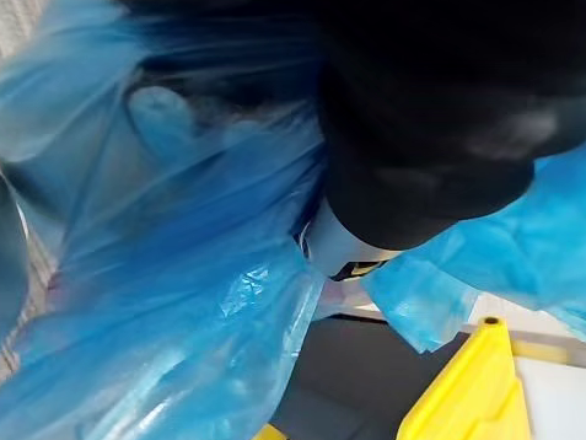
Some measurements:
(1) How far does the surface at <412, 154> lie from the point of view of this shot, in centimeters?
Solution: 6.7 centimeters
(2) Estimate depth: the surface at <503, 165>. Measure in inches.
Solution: 2.5 inches
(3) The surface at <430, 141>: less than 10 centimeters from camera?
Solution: yep
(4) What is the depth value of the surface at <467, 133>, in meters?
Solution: 0.059 meters
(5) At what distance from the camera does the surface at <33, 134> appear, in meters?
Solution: 0.137 meters
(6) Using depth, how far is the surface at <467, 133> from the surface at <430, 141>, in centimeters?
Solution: 0.6 centimeters
